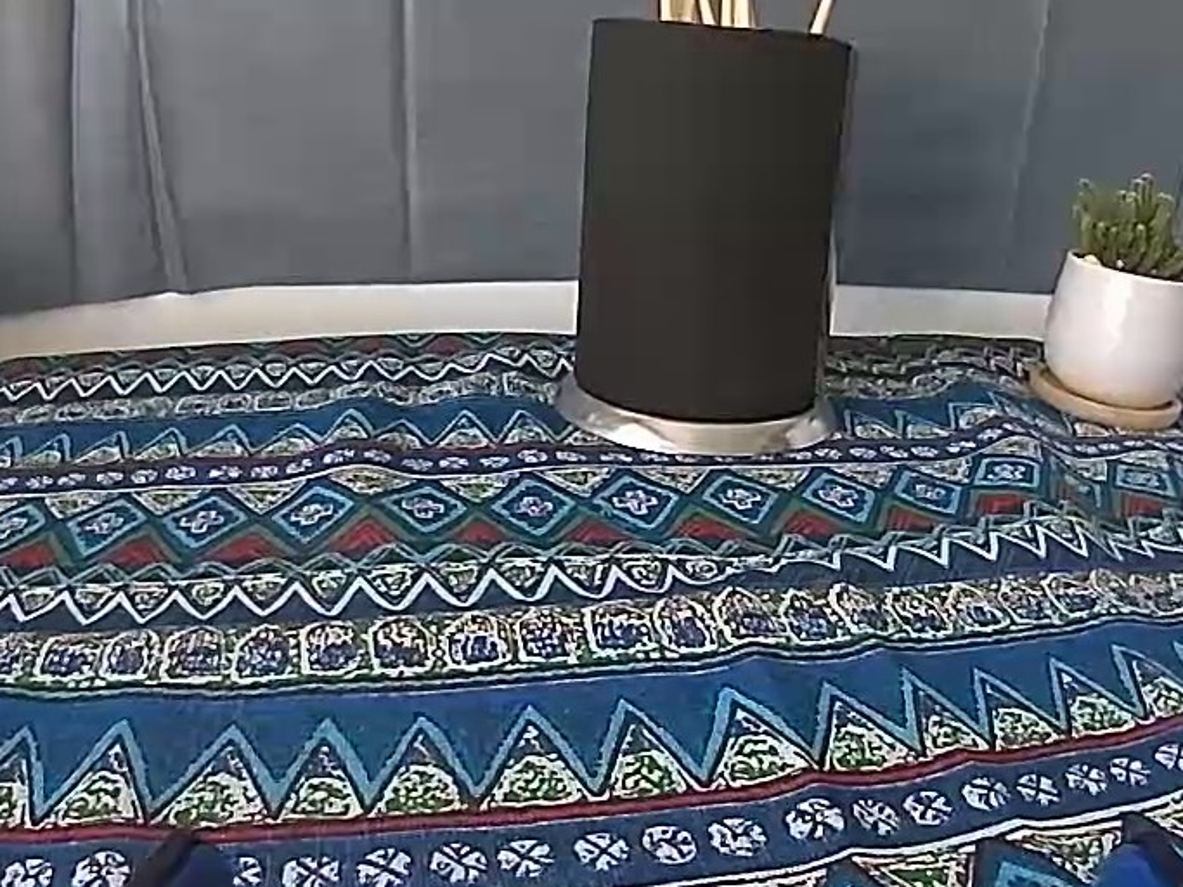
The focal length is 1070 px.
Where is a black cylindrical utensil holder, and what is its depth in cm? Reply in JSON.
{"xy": [712, 217], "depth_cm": 38.1}
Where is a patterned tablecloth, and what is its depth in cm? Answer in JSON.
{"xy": [591, 629], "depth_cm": 28.2}
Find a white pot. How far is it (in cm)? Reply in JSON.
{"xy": [1123, 312], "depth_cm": 47.4}
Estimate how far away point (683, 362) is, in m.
0.405
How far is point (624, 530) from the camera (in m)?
0.346
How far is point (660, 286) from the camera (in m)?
0.395
